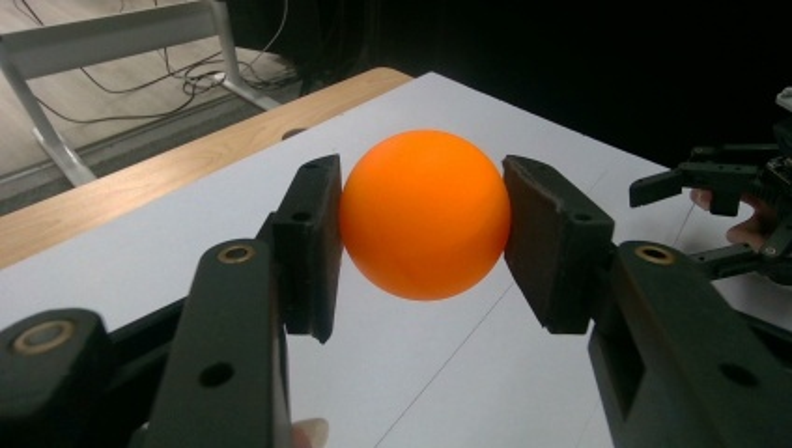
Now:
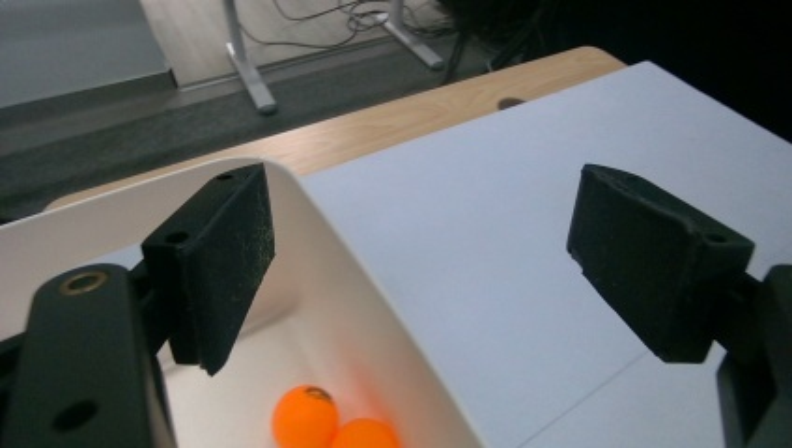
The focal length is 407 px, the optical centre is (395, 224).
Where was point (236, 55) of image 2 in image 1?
[45, 140]
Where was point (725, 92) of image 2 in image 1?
[533, 93]
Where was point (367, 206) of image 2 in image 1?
[88, 288]
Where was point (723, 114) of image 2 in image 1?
[502, 108]
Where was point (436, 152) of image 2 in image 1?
[193, 202]
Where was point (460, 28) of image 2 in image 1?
[302, 76]
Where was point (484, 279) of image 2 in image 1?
hidden
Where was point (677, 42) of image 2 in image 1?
[484, 57]
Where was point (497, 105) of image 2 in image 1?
[282, 137]
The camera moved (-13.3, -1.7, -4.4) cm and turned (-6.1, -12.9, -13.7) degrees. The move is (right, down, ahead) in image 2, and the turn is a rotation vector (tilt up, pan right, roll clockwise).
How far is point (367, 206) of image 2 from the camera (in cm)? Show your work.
In image 1: (88, 288)
Lens distortion: small
With the camera's turn undone = (88, 288) rotated by (6.1, 12.9, 13.7) degrees = (212, 184)
Shift in x = 212 - 367 = -155 px
Pixels from centre = 212 - 395 = -183 px
Depth = (focal length * move right - pixels from centre * move ahead) / shift = (407 * (-13.3) - (-183) * (-4.4)) / (-155) = (-5413.1 - 805.2) / (-155) = -6218.3 / (-155) = 40.1 cm
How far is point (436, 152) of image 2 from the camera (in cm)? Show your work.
In image 1: (193, 202)
Lens distortion: small
With the camera's turn undone = (193, 202) rotated by (6.1, 12.9, 13.7) degrees = (309, 128)
Shift in x = 309 - 436 = -127 px
Pixels from centre = 309 - 395 = -86 px
Depth = (focal length * move right - pixels from centre * move ahead) / shift = (407 * (-13.3) - (-86) * (-4.4)) / (-127) = (-5413.1 - 378.4) / (-127) = -5791.5 / (-127) = 45.6 cm
